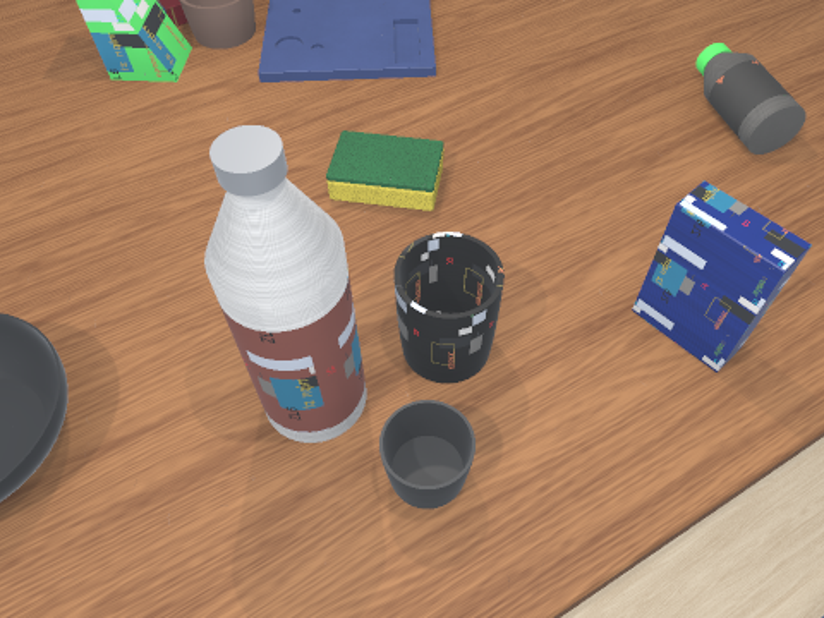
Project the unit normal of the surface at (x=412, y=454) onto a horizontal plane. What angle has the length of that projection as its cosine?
90 deg.
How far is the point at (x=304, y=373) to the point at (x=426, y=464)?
106 millimeters.
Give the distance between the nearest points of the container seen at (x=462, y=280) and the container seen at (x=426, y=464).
34 millimeters.
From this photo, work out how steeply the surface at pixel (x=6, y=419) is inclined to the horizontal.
0 deg.
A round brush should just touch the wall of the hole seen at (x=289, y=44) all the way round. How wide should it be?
27 millimeters.
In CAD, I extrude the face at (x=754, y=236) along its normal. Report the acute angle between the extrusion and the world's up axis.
0 deg.
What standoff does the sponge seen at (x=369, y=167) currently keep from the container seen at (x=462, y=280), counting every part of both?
96 millimeters.
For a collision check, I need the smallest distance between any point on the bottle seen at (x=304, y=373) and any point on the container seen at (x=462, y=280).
29 millimeters.
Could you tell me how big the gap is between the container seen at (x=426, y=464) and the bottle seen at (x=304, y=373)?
30 millimeters.
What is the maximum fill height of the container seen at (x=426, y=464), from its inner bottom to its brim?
38 millimeters.
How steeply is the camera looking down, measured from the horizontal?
54 deg.
